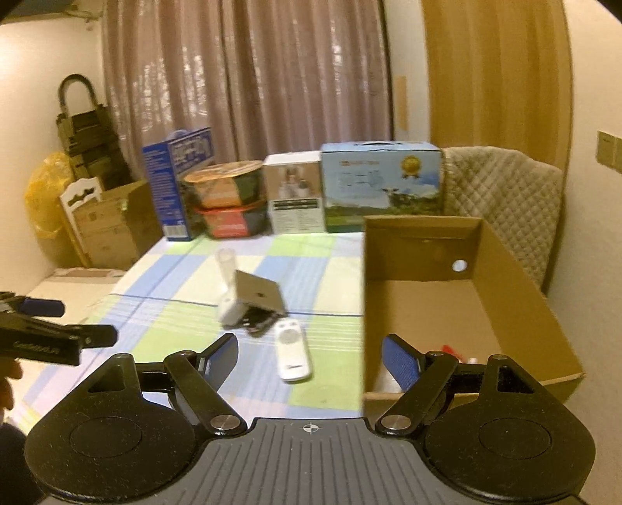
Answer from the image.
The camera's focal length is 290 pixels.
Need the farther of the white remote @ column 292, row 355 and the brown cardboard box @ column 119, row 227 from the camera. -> brown cardboard box
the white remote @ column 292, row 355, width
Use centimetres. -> 4
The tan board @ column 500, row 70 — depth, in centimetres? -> 53
